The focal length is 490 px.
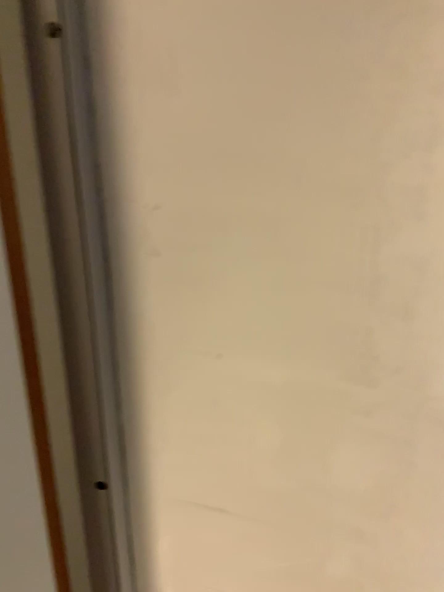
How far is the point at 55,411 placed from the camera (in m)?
0.84

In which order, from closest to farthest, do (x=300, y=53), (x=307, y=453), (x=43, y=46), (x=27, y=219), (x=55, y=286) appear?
(x=300, y=53)
(x=43, y=46)
(x=55, y=286)
(x=307, y=453)
(x=27, y=219)

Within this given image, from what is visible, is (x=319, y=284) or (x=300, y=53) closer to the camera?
(x=300, y=53)

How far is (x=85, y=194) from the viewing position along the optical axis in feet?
1.78

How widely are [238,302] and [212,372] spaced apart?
0.10 metres

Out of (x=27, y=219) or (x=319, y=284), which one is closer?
(x=319, y=284)

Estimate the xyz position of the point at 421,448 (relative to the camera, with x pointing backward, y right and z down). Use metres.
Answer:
(-0.58, 0.24, 0.19)

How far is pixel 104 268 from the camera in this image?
577 mm

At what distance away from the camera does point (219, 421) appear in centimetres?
62

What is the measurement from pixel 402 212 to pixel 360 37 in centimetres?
17

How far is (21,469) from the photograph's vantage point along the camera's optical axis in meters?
0.56

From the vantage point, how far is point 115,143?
0.54 metres

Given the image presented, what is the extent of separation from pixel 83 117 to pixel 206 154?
0.13m

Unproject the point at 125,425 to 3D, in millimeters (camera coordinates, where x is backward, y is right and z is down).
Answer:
(-639, -125, 177)

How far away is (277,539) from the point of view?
2.17 ft

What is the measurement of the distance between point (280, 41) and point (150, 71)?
136 millimetres

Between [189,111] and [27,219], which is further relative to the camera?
[27,219]

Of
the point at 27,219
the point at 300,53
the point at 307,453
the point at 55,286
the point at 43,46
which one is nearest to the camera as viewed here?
the point at 300,53

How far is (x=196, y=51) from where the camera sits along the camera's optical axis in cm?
50

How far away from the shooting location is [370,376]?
1.86 ft

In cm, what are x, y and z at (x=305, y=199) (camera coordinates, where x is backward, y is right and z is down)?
(-52, 9, -10)

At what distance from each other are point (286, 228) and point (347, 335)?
0.46 ft

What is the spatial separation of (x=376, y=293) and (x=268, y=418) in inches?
8.0
